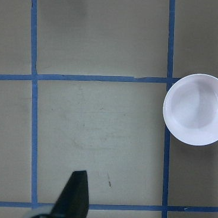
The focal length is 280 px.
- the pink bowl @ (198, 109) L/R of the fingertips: Right
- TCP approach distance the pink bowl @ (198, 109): 13.1 in
